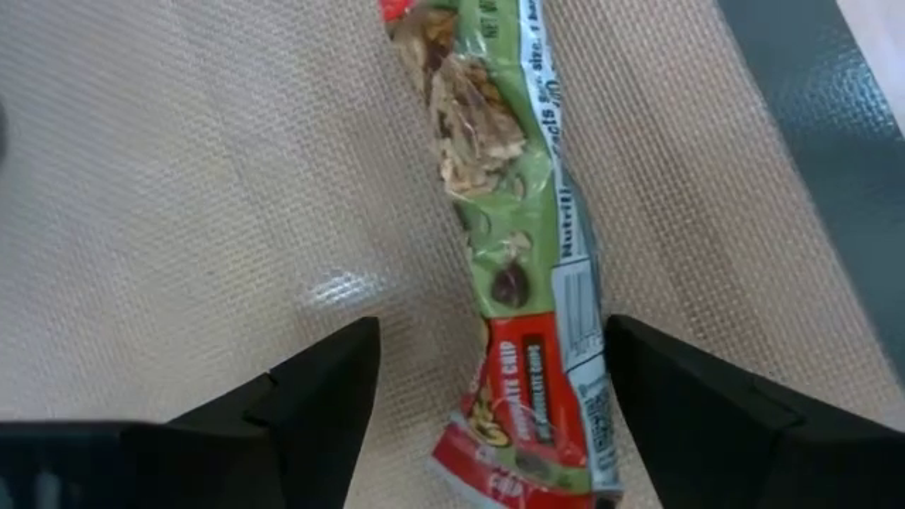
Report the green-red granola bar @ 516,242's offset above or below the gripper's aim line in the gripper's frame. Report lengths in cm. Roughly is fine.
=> Move 3 centimetres up.
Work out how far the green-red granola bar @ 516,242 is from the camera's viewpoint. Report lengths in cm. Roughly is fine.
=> 8 centimetres from the camera.
